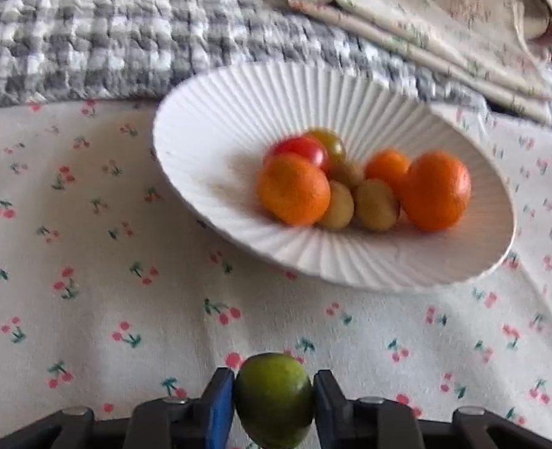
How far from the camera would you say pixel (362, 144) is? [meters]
0.316 meters
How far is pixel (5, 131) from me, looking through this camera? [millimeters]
280 millimeters
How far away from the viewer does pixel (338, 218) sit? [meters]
0.242 meters
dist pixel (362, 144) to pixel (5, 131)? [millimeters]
252 millimeters
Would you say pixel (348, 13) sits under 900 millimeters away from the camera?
Yes
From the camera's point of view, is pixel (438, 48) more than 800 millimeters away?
No
